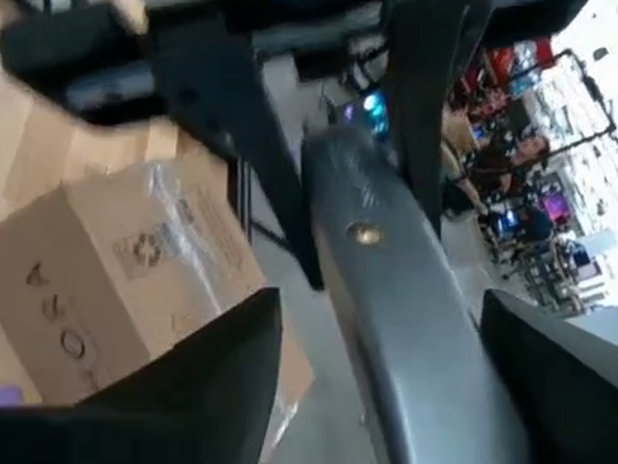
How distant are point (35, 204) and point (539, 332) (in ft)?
1.14

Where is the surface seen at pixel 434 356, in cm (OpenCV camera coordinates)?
(2.3, 2.3, 8.9)

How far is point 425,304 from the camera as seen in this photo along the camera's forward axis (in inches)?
3.85

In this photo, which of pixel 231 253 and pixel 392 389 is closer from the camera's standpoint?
pixel 392 389

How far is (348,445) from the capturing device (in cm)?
244.6

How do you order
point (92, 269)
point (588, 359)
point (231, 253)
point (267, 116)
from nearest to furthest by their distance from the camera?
point (588, 359) < point (267, 116) < point (92, 269) < point (231, 253)

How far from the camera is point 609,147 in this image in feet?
12.87

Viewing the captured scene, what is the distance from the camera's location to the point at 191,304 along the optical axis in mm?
388

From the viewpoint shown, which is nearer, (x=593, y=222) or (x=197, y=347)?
(x=197, y=347)

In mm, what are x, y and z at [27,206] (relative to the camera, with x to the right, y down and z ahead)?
(-192, -18, 347)

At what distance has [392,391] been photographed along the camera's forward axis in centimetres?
8.6

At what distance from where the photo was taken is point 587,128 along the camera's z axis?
3.97 m

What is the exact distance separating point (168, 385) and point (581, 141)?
463.0cm

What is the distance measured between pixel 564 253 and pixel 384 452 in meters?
4.81

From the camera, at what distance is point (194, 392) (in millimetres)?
63

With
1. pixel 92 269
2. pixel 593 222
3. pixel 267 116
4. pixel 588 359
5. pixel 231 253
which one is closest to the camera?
pixel 588 359

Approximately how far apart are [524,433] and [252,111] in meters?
0.11

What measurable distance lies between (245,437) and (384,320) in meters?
0.03

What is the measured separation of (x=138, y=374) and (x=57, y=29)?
0.396 feet

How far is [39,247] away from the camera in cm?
35.2

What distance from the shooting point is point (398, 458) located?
0.08 meters

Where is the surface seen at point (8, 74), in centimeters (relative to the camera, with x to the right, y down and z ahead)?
(-8.7, -4.6, 14.7)

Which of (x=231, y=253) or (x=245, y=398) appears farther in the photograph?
(x=231, y=253)
